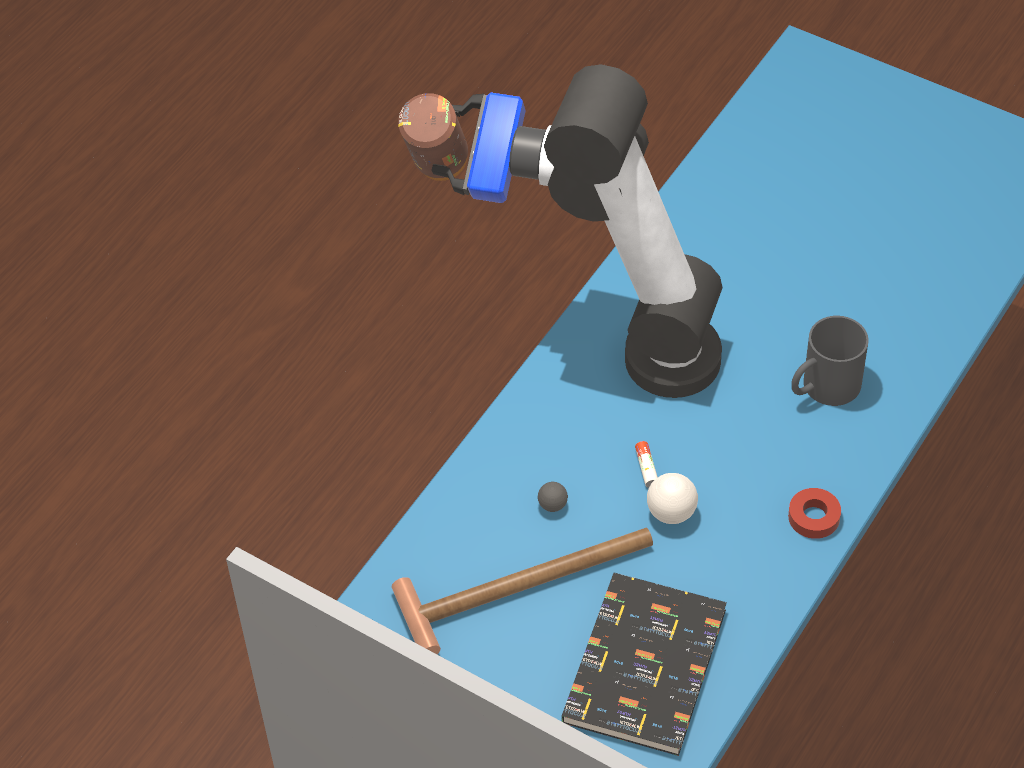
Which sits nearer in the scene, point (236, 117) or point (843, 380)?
point (843, 380)

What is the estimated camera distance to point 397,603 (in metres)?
2.907

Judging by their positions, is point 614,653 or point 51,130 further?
point 51,130

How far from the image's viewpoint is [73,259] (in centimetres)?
436.3

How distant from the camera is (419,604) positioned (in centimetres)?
287.9

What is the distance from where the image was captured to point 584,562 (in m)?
2.913

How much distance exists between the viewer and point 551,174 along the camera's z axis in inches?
112.70

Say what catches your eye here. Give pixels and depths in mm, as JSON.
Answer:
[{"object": "battery", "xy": [646, 462], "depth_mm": 3010}]

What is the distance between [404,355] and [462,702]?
5.695 feet

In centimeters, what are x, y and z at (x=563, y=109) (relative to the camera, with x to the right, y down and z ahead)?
(6.4, -33.9, 278.7)

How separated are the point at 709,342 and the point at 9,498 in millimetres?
1503

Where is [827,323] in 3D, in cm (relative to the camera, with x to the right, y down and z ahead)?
(42.7, -8.2, 305.9)

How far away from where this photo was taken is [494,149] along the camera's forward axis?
2.900m

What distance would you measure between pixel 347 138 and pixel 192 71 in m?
0.385

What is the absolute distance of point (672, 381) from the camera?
3.071 m

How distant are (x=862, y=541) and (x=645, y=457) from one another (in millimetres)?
1015

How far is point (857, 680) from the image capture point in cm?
375.0

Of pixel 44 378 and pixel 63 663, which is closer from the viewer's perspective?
pixel 63 663
